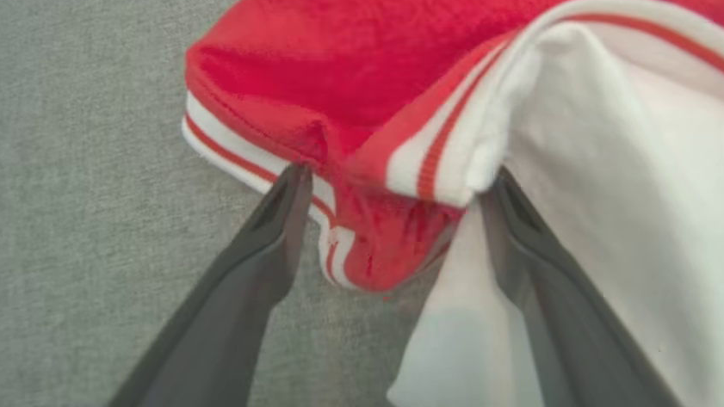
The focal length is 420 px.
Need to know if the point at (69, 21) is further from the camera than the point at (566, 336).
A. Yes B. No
A. Yes

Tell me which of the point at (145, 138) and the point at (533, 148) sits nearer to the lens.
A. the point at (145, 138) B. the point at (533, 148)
B. the point at (533, 148)

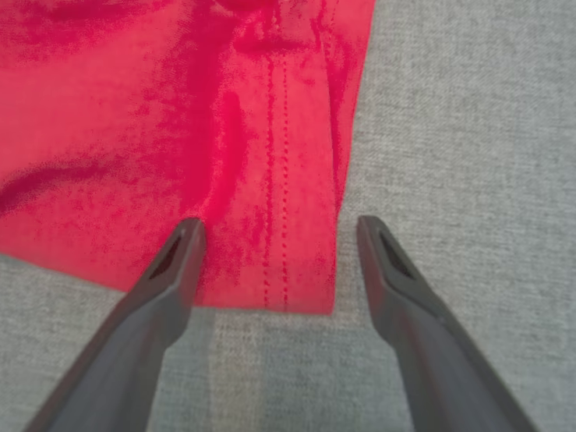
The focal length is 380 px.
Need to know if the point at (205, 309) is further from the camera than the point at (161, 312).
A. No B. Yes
B. Yes

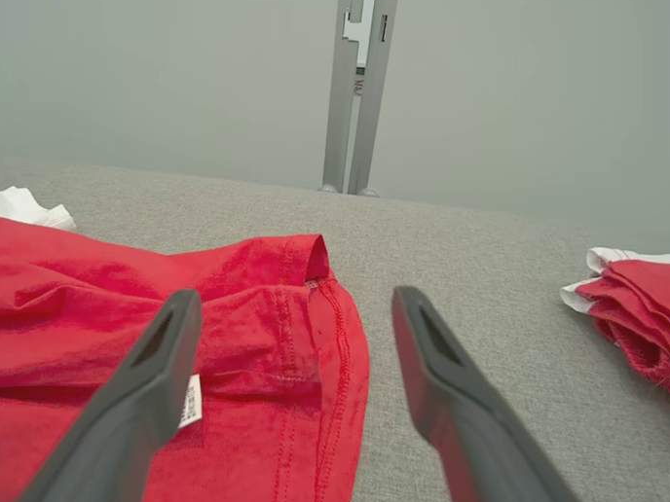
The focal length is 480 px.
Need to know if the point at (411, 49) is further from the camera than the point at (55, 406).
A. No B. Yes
B. Yes

